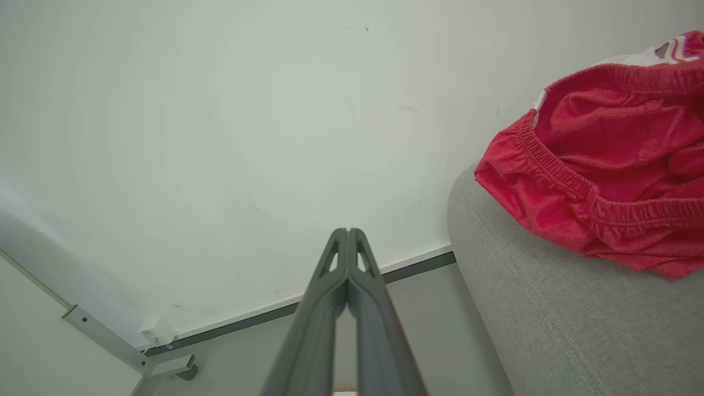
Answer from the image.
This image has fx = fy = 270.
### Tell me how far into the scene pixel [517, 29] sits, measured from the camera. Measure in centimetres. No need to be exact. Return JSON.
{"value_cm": 47}

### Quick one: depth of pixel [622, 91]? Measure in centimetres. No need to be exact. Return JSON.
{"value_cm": 19}

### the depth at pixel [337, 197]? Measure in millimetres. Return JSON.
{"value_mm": 662}

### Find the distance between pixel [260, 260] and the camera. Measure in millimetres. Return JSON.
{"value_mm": 778}

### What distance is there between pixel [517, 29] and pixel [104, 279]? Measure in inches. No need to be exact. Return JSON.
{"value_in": 51}

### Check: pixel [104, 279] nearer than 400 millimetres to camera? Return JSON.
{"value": false}

